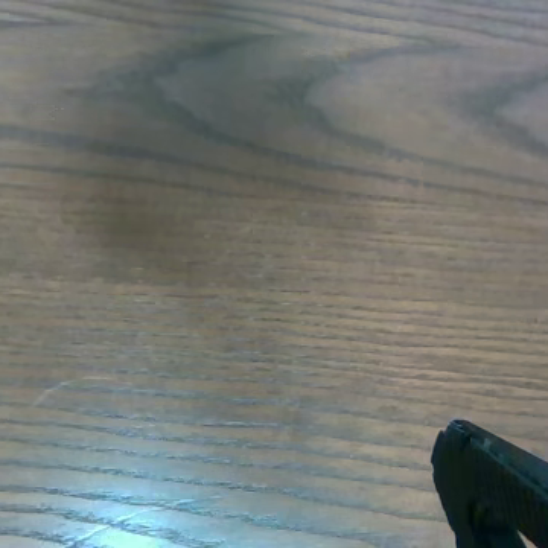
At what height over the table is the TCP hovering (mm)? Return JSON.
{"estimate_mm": 161}
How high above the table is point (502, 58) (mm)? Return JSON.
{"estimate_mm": 0}
